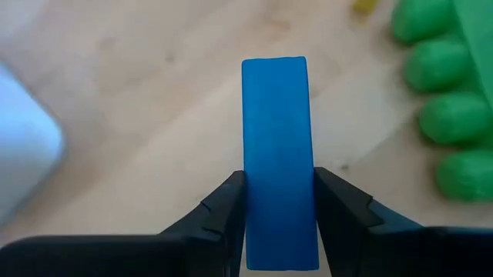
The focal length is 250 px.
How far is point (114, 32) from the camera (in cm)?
18.7
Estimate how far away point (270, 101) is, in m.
0.105
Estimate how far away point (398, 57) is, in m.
0.165
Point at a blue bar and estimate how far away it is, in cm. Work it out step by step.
Position in the image: (278, 154)
Endpoints: (244, 166), (313, 163)
Apparent size = √((313 - 244)² + (166 - 163)²) = 69 px
True size ≈ 2.7 cm
Distance from the camera = focal length · true size / apparent size = 250 · 2.7 / 69 = 9.8 cm
